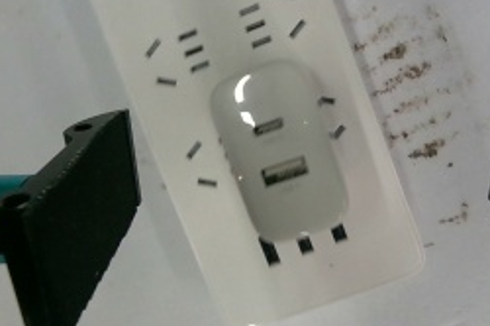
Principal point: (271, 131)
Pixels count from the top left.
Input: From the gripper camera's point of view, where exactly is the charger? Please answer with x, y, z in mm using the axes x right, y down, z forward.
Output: (3, 9, 164)
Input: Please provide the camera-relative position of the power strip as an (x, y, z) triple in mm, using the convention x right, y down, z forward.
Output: (-34, -47, 160)
